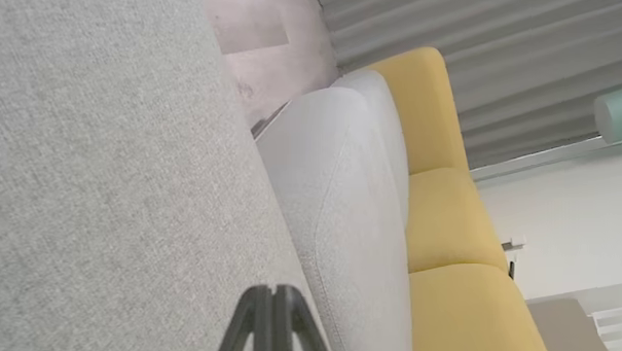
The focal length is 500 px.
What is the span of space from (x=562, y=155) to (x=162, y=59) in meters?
3.57

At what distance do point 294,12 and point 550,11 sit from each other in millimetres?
1753

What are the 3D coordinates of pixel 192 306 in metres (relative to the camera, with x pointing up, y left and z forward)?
(-0.059, 0.053, 0.218)

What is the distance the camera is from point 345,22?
3.62 metres

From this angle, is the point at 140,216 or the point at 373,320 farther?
the point at 373,320

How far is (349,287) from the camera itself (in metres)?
0.68

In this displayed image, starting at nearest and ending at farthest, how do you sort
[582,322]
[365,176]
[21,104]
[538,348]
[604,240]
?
[21,104], [365,176], [538,348], [582,322], [604,240]

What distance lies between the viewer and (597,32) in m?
3.42

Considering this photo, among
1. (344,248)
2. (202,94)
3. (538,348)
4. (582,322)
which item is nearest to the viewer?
(202,94)

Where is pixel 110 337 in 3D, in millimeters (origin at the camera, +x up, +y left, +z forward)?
(-56, 70, 164)

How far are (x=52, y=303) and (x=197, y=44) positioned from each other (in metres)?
0.23

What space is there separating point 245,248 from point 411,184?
244.2 centimetres

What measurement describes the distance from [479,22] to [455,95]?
463 millimetres

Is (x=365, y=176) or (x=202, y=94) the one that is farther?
(x=365, y=176)

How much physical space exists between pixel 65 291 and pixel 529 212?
2829 millimetres

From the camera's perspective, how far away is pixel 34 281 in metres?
0.14

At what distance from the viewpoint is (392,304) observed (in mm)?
911

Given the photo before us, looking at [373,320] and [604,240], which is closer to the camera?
[373,320]

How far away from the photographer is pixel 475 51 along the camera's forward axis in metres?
3.54

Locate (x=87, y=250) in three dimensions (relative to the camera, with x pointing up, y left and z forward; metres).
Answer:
(-0.026, 0.078, 0.168)

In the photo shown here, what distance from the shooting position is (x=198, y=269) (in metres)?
0.23

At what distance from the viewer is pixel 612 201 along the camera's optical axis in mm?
2542

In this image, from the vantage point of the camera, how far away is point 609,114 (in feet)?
9.91
